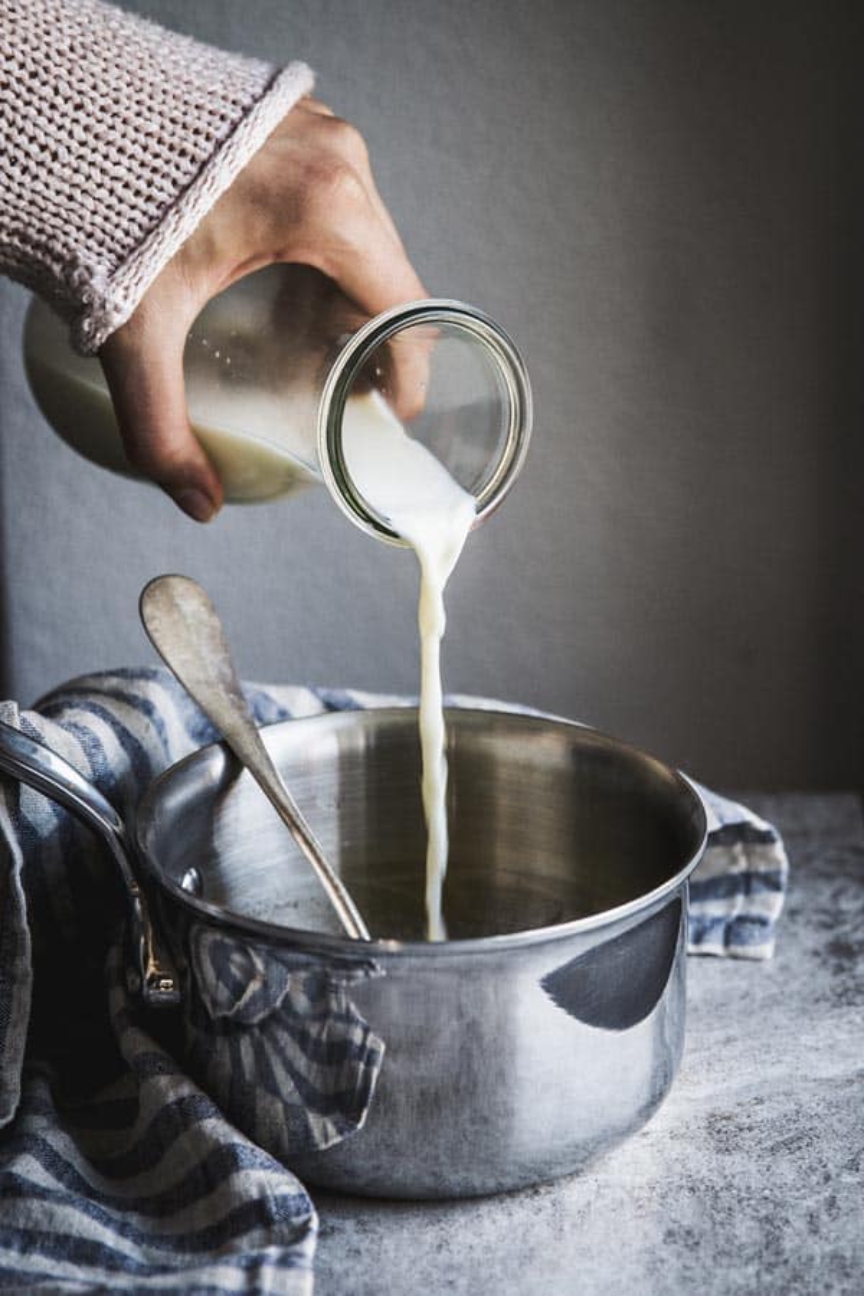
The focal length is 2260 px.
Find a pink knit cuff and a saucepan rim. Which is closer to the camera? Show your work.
Pink knit cuff: at (185, 213), depth ≈ 69.4 cm
Saucepan rim: at (393, 943), depth ≈ 58.3 cm
Depths: 58.3 < 69.4
Closer to the camera: saucepan rim
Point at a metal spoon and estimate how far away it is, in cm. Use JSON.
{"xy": [229, 712], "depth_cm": 70.0}
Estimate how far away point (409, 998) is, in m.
0.588
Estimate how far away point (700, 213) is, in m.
0.866
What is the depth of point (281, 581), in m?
0.916
